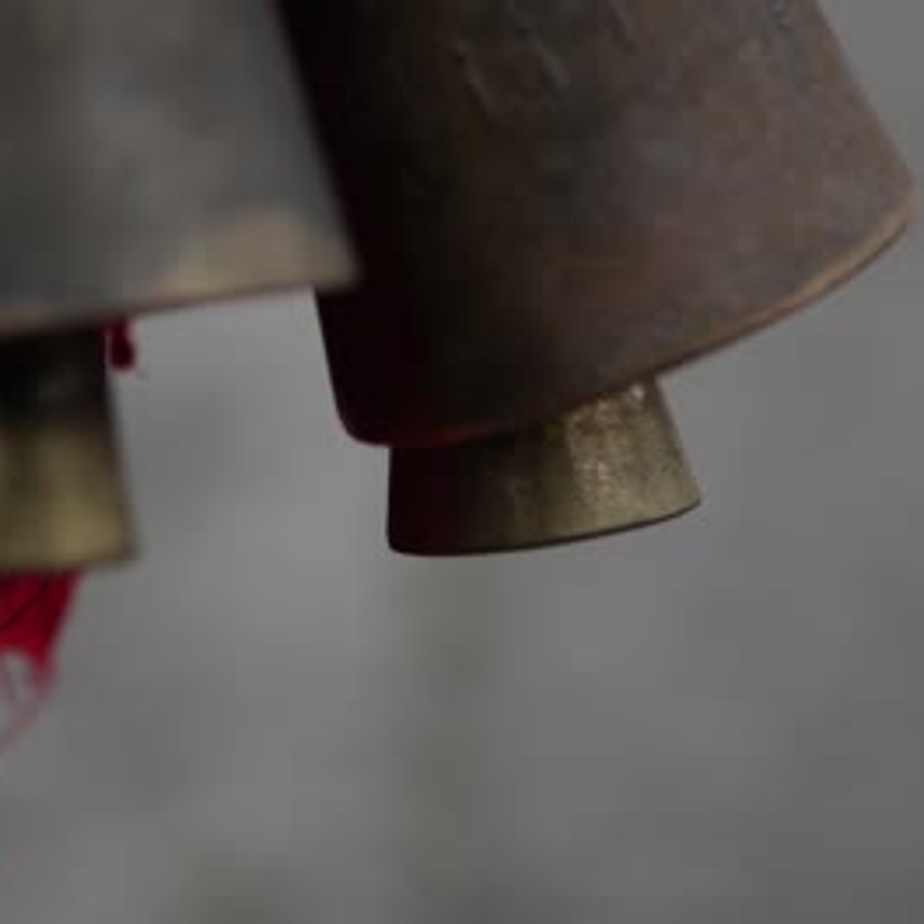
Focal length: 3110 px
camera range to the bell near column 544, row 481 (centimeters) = 62.3
